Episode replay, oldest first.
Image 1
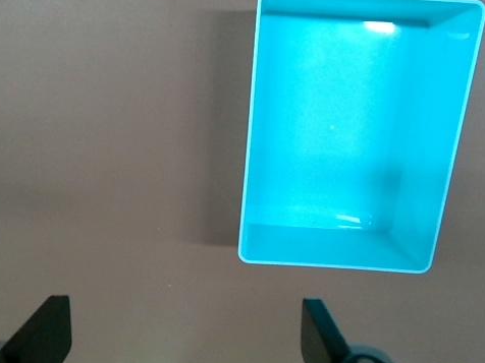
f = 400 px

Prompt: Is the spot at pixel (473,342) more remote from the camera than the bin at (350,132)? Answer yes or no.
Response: Yes.

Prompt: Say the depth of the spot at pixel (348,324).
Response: Looks like 64.6 cm.

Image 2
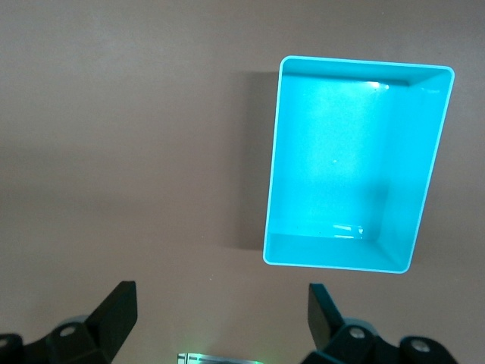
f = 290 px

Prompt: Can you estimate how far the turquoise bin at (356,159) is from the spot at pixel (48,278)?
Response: Around 67.2 cm.

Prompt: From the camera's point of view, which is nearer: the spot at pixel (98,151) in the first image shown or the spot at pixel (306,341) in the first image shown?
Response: The spot at pixel (306,341) in the first image shown is in front.

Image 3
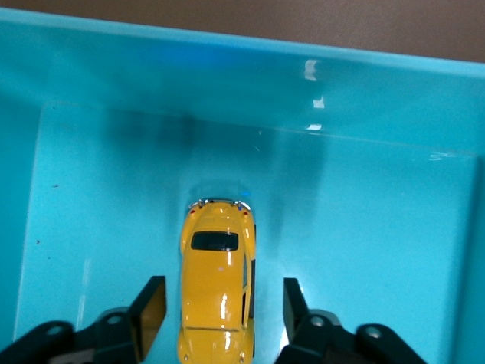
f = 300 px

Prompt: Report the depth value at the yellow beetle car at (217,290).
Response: Roughly 15.9 cm.

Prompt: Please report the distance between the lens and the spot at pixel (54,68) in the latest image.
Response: About 15.3 cm from the camera.

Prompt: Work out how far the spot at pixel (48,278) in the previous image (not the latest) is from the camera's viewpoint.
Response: Maybe 61.8 cm.

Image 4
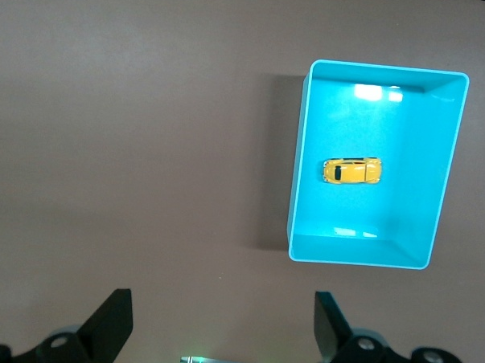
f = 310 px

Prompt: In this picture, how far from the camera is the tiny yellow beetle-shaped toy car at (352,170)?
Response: The tiny yellow beetle-shaped toy car at (352,170) sits about 55.4 cm away.

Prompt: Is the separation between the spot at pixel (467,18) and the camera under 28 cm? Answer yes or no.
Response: No.

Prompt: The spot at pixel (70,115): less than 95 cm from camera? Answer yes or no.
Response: Yes.

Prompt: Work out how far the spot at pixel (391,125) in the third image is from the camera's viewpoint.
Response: 16.6 cm, roughly.

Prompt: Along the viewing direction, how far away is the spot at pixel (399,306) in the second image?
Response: Somewhere near 60.6 cm.

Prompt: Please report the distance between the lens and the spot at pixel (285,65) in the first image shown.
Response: It's about 52.5 cm away.

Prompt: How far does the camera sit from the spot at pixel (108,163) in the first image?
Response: Estimated at 55.6 cm.

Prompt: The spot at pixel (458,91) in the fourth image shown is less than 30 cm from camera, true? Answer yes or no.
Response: No.

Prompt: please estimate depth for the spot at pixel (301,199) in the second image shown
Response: That's 55.3 cm.

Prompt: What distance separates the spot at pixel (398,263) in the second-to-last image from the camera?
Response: It's about 19.3 cm away.

